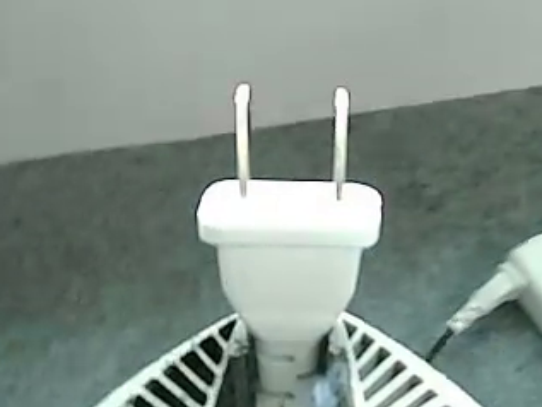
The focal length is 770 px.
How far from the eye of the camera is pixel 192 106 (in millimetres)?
444

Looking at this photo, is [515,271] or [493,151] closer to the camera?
[515,271]

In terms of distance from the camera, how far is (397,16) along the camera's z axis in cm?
39.5

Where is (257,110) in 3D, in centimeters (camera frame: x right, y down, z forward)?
(-0.8, -5.4, 44.8)

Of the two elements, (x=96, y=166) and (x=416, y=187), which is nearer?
(x=416, y=187)

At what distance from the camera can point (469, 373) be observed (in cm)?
35.5

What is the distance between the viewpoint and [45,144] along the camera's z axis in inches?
18.42

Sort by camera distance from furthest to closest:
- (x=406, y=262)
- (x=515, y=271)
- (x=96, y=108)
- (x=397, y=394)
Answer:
1. (x=96, y=108)
2. (x=406, y=262)
3. (x=515, y=271)
4. (x=397, y=394)

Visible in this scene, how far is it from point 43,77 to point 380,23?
0.18 meters

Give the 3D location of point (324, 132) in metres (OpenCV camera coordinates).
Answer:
(0.031, -0.041, 0.446)

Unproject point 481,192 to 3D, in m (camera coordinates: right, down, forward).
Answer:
(0.111, -0.006, 0.404)

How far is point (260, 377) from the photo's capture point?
127 millimetres

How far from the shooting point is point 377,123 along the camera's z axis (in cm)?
44.2

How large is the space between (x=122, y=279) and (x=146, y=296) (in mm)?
19

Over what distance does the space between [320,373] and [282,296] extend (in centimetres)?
2.1

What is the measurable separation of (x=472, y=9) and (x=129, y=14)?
0.569 ft

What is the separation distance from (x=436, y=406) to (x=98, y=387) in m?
0.32

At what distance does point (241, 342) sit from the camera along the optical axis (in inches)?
4.94

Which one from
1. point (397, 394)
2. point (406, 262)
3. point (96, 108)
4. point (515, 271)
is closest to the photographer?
point (397, 394)

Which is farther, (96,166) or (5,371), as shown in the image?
(96,166)

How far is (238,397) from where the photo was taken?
12.0 centimetres

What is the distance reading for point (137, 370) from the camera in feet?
1.28

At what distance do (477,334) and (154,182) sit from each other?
20.2 cm
